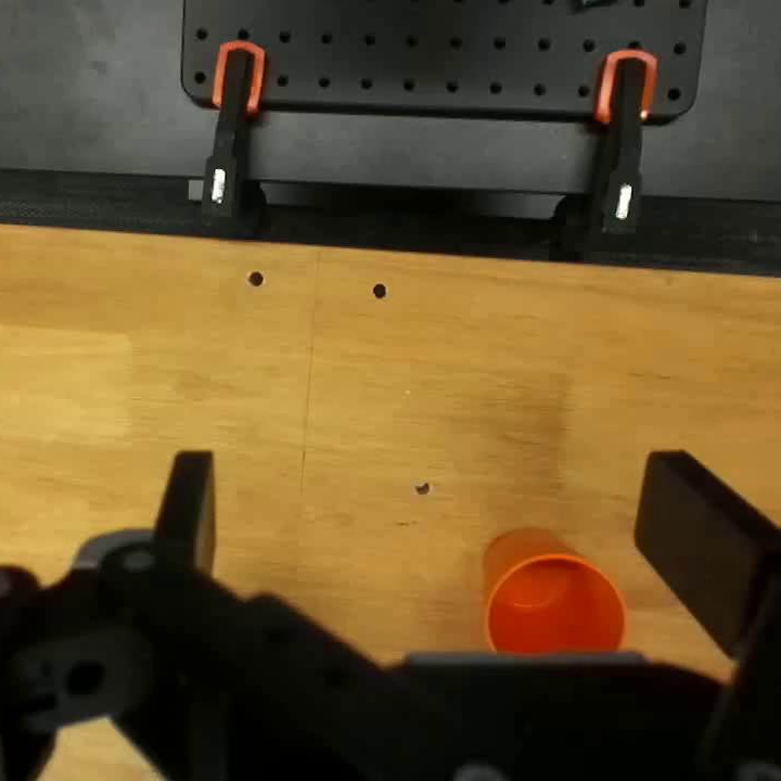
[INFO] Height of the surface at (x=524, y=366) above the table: 0 in
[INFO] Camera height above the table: 20 in
